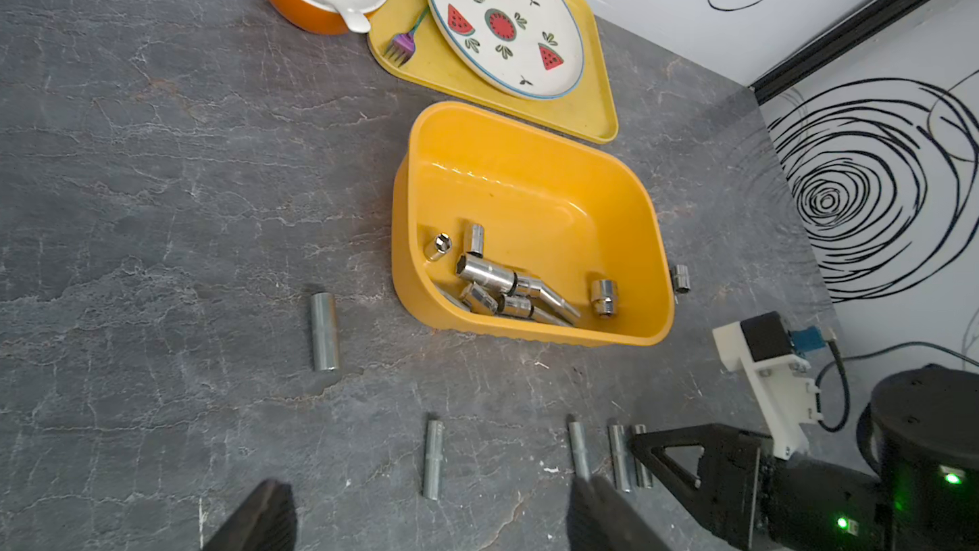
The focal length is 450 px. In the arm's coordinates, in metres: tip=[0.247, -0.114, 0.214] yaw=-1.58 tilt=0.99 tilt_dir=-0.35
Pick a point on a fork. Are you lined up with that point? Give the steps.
Fork: at (400, 51)
Where the gripper would land, going straight down: (267, 481)
Offset right in the image: about 0.070 m
Offset up in the image: about 0.339 m
Image right, in the arm's axes = (cos(yaw), sin(yaw)) = (cos(-1.58), sin(-1.58)) = (-0.009, -1.000)
Image up, in the arm's axes = (-sin(yaw), cos(yaw)) = (1.000, -0.009)
Move = offset right * image right + offset up * image up = 0.070 * (-0.009, -1.000) + 0.339 * (1.000, -0.009) = (0.338, -0.073) m
Goal = tip + move = (0.247, -0.114) + (0.338, -0.073) = (0.585, -0.187) m
Length of the move = sqrt(0.338^2 + (-0.073)^2) = 0.346 m
Lined up (within 0.02 m)? 0.346 >= 0.02, so no
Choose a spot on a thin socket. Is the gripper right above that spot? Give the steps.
Thin socket: at (323, 301)
Where the gripper would land, going straight down: (267, 481)
Offset right in the image: about 0.020 m
Offset up in the image: about 0.101 m
Image right, in the arm's axes = (cos(yaw), sin(yaw)) = (cos(-1.58), sin(-1.58)) = (-0.009, -1.000)
Image up, in the arm's axes = (-sin(yaw), cos(yaw)) = (1.000, -0.009)
Move = offset right * image right + offset up * image up = 0.020 * (-0.009, -1.000) + 0.101 * (1.000, -0.009) = (0.101, -0.021) m
Goal = tip + move = (0.247, -0.114) + (0.101, -0.021) = (0.348, -0.135) m
Length of the move = sqrt(0.101^2 + (-0.021)^2) = 0.103 m
Lined up (within 0.02 m)? 0.103 >= 0.02, so no
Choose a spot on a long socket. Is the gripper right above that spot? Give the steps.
Long socket: at (617, 430)
Where the gripper would land, going straight down: (267, 481)
Offset right in the image: about 0.277 m
Offset up in the image: about 0.033 m
Image right, in the arm's axes = (cos(yaw), sin(yaw)) = (cos(-1.58), sin(-1.58)) = (-0.009, -1.000)
Image up, in the arm's axes = (-sin(yaw), cos(yaw)) = (1.000, -0.009)
Move = offset right * image right + offset up * image up = 0.277 * (-0.009, -1.000) + 0.033 * (1.000, -0.009) = (0.031, -0.277) m
Goal = tip + move = (0.247, -0.114) + (0.031, -0.277) = (0.278, -0.391) m
Length of the move = sqrt(0.031^2 + (-0.277)^2) = 0.279 m
Lined up (within 0.02 m)? 0.279 >= 0.02, so no
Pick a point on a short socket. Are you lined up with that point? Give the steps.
Short socket: at (477, 270)
Where the gripper would land, going straight down: (267, 481)
Offset right in the image: about 0.136 m
Offset up in the image: about 0.138 m
Image right, in the arm's axes = (cos(yaw), sin(yaw)) = (cos(-1.58), sin(-1.58)) = (-0.009, -1.000)
Image up, in the arm's axes = (-sin(yaw), cos(yaw)) = (1.000, -0.009)
Move = offset right * image right + offset up * image up = 0.136 * (-0.009, -1.000) + 0.138 * (1.000, -0.009) = (0.137, -0.137) m
Goal = tip + move = (0.247, -0.114) + (0.137, -0.137) = (0.384, -0.251) m
Length of the move = sqrt(0.137^2 + (-0.137)^2) = 0.194 m
Lined up (within 0.02 m)? 0.194 >= 0.02, so no
